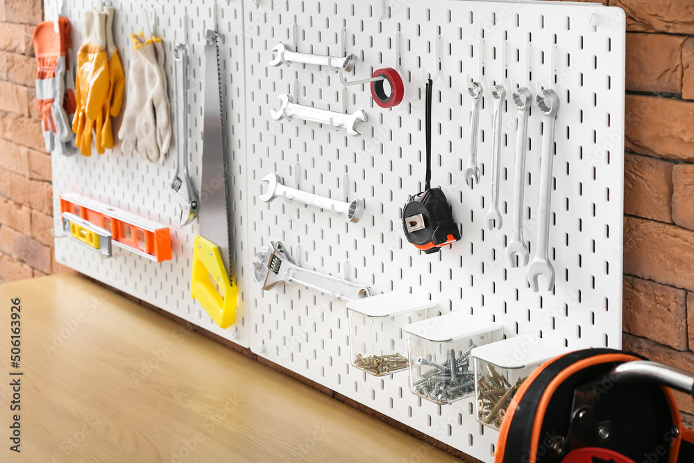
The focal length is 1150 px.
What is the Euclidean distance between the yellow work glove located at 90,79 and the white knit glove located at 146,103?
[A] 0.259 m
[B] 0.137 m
[B] 0.137 m
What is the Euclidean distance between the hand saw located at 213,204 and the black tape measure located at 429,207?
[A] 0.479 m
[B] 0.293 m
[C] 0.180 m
[A] 0.479 m
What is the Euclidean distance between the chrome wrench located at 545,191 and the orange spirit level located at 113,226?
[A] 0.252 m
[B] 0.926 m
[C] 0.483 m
[B] 0.926 m
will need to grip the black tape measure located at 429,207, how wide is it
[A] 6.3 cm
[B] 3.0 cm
[A] 6.3 cm
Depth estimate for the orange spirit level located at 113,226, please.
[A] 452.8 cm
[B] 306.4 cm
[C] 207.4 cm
[C] 207.4 cm
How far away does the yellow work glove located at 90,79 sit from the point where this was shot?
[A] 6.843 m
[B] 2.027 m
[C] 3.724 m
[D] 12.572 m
[B] 2.027 m
